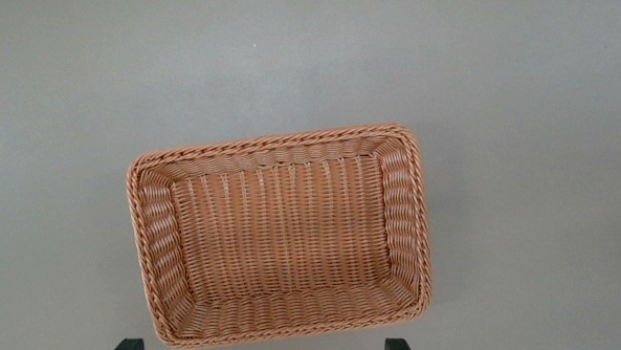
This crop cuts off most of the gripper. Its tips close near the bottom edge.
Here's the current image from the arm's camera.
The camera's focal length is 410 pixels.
How close are the fingertips to the brown basket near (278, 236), distance-wise? Measure in metres. Answer in JSON.
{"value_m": 0.372}
